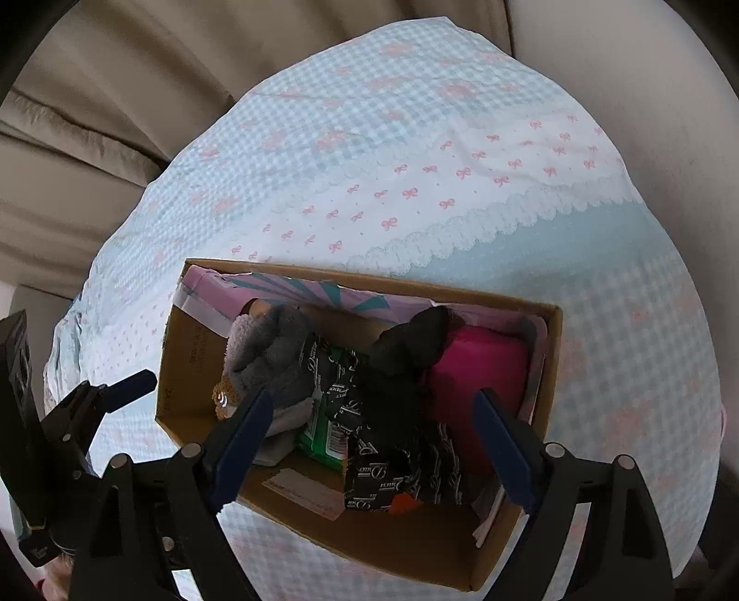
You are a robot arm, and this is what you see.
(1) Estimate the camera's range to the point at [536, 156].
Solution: 9.0 inches.
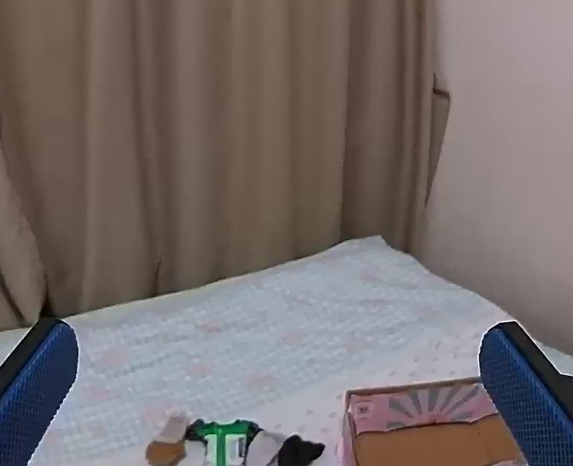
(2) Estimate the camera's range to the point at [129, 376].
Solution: 33.6 inches.
